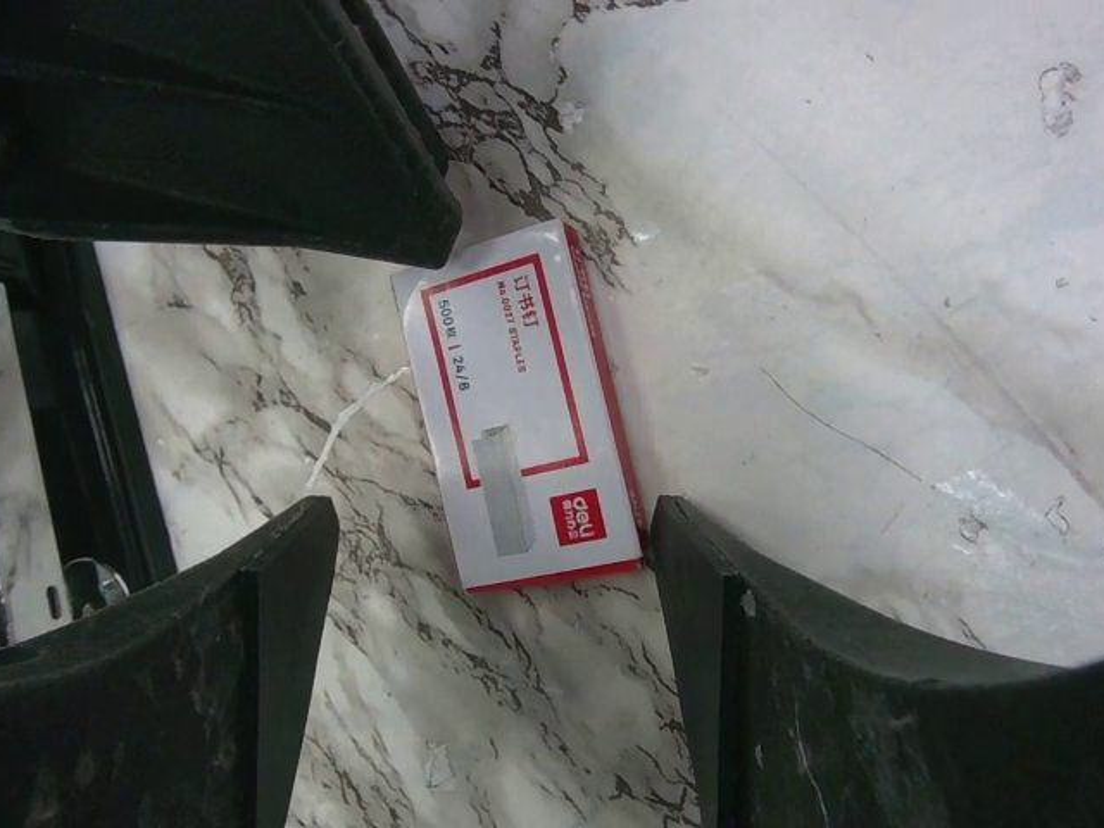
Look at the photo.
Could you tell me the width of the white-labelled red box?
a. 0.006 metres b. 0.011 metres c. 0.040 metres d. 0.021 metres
c
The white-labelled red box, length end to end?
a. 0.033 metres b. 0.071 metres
b
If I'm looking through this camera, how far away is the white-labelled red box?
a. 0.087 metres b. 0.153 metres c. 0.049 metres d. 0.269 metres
b
